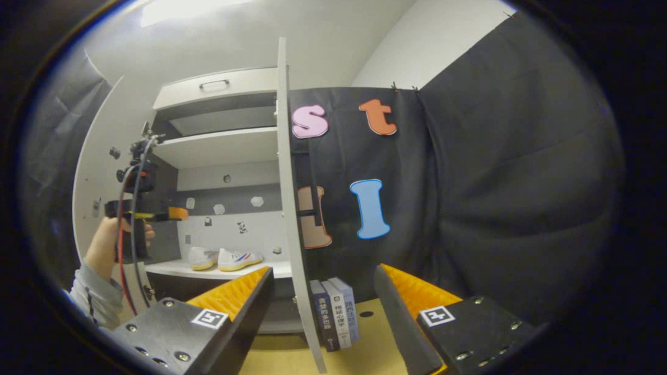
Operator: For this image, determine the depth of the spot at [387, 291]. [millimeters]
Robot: Approx. 116 mm
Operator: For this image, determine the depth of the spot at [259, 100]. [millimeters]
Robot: Approx. 614 mm
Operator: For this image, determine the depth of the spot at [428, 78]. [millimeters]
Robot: Approx. 1128 mm
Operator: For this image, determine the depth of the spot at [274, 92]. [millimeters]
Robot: Approx. 591 mm
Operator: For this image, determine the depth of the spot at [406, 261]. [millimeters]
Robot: Approx. 911 mm
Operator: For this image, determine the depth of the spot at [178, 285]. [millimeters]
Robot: Approx. 473 mm
